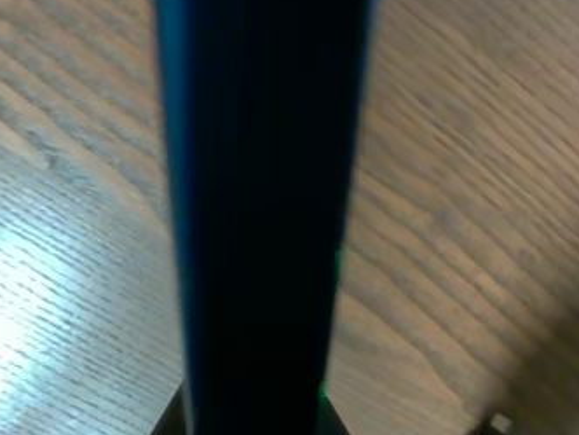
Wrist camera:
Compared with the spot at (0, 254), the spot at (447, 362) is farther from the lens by 5.3 cm.
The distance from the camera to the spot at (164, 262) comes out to 23.9 cm.
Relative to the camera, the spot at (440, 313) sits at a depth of 27.1 cm.
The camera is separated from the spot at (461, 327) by 27.5 cm.
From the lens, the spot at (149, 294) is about 24.1 cm away.
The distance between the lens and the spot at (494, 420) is 28.9 cm.
